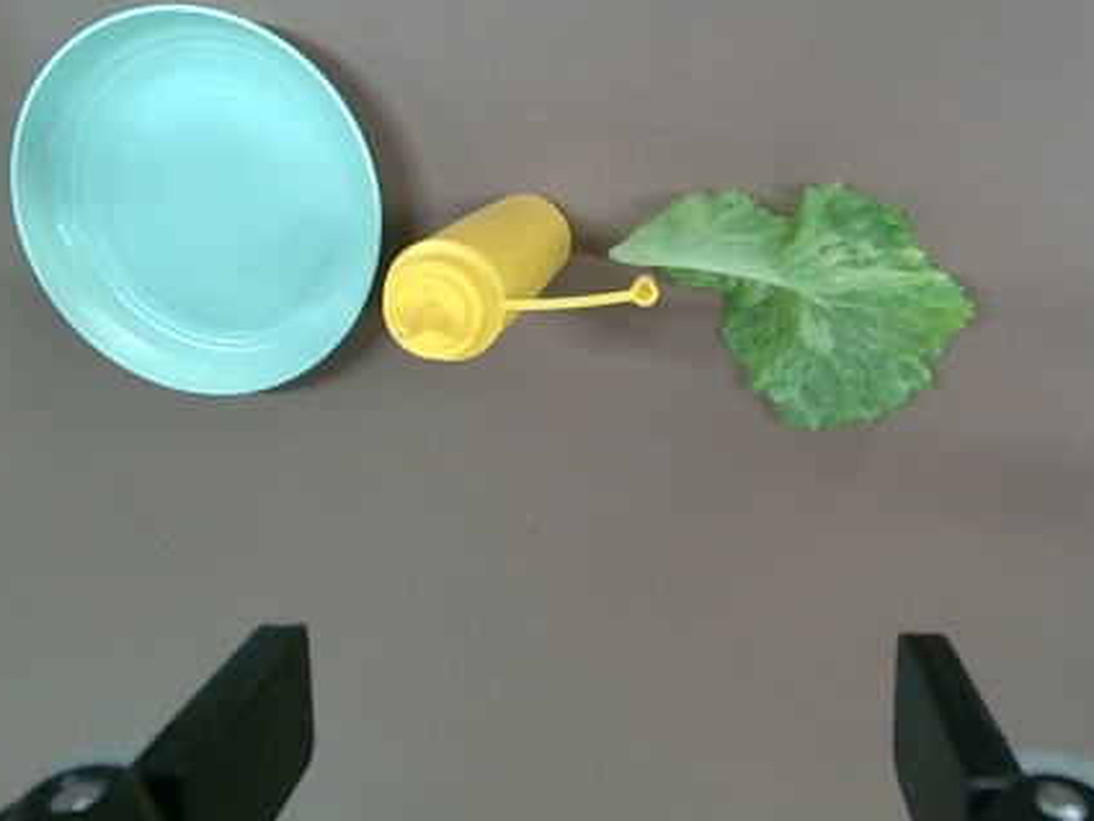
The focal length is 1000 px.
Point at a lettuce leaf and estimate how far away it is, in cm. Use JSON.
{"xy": [839, 313], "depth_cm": 48.5}
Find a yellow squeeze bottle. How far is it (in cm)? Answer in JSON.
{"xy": [468, 280], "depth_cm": 36.7}
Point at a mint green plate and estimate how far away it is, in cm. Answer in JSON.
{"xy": [192, 169], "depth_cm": 51.9}
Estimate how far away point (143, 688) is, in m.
0.606
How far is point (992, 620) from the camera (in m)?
0.533
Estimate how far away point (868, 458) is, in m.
0.519
